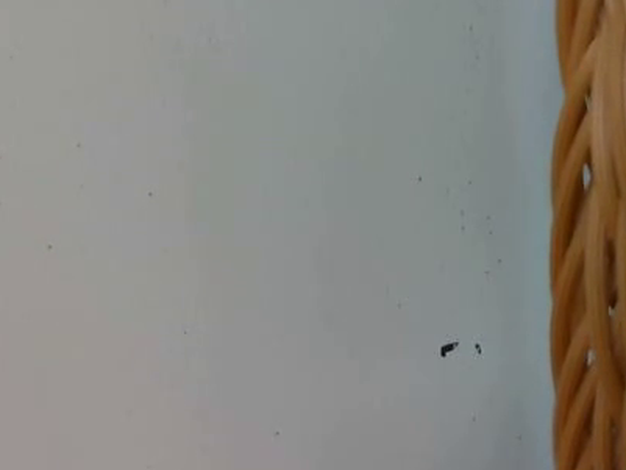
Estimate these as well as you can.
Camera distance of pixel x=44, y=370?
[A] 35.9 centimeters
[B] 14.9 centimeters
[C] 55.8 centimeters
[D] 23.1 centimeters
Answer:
D
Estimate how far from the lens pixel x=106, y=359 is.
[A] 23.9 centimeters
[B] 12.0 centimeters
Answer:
A
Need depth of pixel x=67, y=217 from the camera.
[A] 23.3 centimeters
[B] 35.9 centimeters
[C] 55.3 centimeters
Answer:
A
